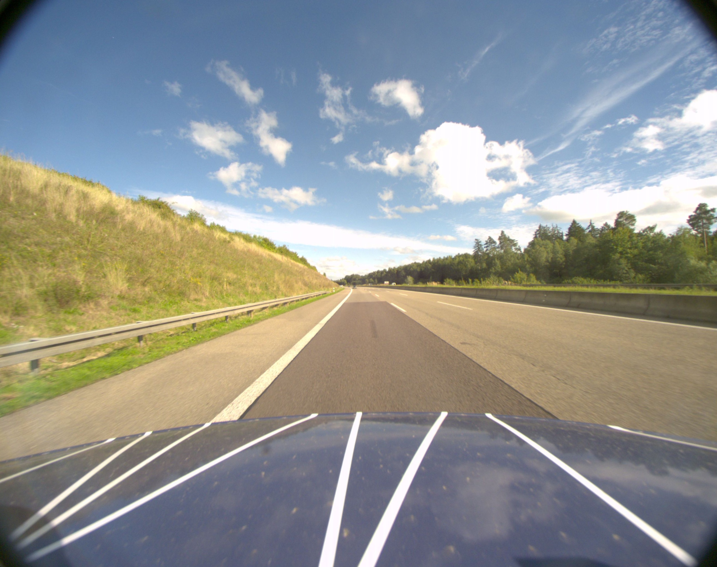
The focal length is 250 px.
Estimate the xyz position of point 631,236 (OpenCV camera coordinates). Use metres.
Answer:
(62.23, -11.47, 57.74)

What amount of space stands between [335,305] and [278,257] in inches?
1656

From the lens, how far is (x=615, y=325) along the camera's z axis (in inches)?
333

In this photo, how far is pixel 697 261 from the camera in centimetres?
4179

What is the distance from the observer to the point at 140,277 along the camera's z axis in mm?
11241

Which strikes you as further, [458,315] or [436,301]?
[436,301]

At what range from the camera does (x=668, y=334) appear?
6.85 m

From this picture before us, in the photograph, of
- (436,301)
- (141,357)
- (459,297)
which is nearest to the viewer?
(141,357)

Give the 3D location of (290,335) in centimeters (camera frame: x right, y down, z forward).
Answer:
(-232, 166, 848)

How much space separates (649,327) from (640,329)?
1.45 ft

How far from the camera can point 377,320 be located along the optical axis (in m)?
11.4

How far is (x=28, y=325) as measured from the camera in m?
6.36

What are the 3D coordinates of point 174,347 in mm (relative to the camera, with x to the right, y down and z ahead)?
(-5184, 1711, 7026)

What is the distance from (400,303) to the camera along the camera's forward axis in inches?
803

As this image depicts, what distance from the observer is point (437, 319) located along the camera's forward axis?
36.2 ft

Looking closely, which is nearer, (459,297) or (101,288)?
(101,288)

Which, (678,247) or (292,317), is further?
(678,247)

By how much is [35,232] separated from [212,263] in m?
11.1

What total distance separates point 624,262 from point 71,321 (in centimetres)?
8145

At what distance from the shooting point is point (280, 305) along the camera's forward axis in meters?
16.2

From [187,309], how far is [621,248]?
271 ft

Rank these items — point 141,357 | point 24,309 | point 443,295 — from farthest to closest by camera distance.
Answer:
1. point 443,295
2. point 24,309
3. point 141,357

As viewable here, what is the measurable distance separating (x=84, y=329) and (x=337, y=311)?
34.9ft
